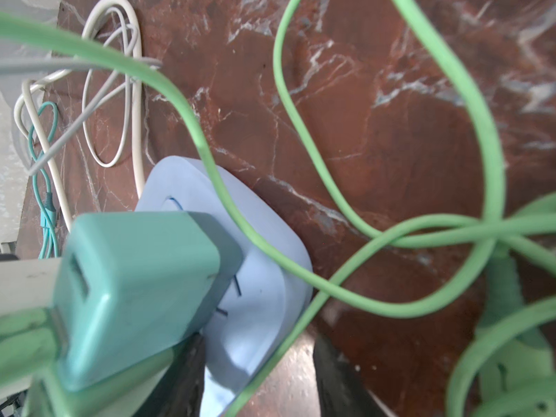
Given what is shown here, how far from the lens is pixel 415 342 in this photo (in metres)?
0.087

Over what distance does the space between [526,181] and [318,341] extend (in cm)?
7.9

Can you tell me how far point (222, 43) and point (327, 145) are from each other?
0.088 metres

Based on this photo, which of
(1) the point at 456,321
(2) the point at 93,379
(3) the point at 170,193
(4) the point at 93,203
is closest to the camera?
(2) the point at 93,379

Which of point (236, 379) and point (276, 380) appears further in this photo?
point (276, 380)

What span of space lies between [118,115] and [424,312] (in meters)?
0.238

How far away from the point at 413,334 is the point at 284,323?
4.6 centimetres

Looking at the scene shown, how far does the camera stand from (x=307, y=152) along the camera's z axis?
107mm

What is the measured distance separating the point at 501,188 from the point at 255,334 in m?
0.084

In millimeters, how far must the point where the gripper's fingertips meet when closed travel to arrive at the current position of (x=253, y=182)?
69

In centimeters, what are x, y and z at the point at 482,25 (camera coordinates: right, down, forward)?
(6.3, -5.3, 8.0)

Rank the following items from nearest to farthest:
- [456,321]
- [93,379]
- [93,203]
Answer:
[93,379], [456,321], [93,203]

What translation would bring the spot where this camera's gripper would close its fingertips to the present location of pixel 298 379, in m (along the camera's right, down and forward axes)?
(0.019, 0.022, 0.014)

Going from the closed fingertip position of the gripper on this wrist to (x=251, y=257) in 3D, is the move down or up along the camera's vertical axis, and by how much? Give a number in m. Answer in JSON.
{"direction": "up", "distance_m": 0.035}

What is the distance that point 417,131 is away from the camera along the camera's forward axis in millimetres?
87

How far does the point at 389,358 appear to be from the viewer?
9.1 centimetres

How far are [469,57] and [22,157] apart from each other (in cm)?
58.0

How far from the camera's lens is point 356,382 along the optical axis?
0.070m

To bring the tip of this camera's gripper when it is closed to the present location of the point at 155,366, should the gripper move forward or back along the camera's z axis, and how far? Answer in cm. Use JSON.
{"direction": "back", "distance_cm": 1.9}

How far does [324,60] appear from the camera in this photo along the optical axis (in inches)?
4.08

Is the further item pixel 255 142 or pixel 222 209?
pixel 255 142

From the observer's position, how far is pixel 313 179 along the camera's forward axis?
105 mm

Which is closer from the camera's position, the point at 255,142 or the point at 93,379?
the point at 93,379

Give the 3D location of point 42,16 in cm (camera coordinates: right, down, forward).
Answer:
(-33.4, -25.6, 30.5)

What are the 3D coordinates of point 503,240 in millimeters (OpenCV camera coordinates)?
(62, 8, 71)

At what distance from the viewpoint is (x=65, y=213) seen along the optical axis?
206mm

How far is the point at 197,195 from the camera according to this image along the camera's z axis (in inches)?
3.84
